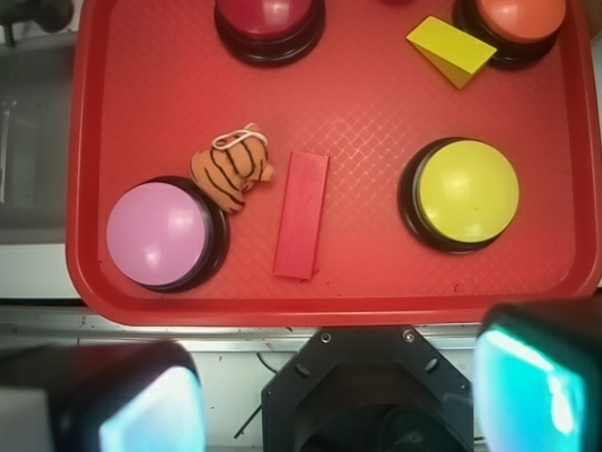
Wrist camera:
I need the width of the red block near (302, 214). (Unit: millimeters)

About 28 millimeters

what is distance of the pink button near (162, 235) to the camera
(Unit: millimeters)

About 259 millimeters

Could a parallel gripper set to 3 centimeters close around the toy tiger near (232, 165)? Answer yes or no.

No

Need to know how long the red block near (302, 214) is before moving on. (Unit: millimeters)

About 95 millimeters

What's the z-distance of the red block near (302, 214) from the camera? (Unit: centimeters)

About 28.3 centimeters

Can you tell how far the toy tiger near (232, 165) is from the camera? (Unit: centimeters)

About 27.4 centimeters

